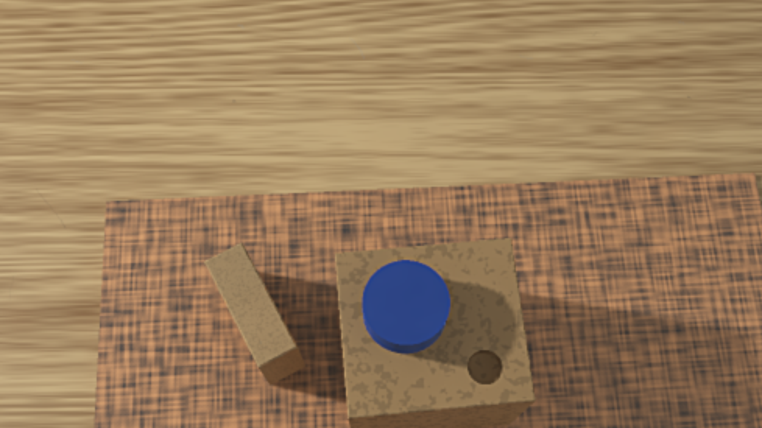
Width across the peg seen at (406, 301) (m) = 0.034 metres
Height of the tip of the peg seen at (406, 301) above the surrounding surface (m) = 0.016 metres
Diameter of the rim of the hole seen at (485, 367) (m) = 0.014 metres
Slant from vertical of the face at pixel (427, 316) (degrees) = 90°
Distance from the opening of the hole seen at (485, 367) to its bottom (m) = 0.007 metres
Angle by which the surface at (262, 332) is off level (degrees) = 0°
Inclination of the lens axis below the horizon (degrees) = 69°
